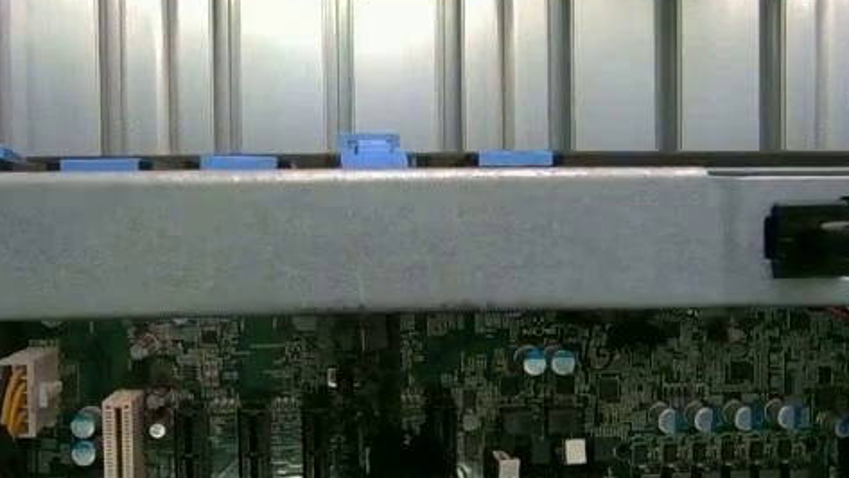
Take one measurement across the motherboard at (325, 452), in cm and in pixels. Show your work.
Real size ≈ 27.2 cm
Opposite edges: (29, 462), (845, 437)
Apparent size = √((845 - 29)² + (462 - 437)²) = 816 px
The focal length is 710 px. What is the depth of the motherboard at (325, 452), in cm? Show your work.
Distance = focal length × real size / apparent size = 710 × 27.2 / 816 = 23.7 cm
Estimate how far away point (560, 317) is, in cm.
23.6
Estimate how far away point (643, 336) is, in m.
0.236
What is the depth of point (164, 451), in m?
0.228
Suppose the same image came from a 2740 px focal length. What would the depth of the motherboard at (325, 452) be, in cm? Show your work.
Distance = focal length × real size / apparent size = 2740 × 27.2 / 816 = 91.3 cm
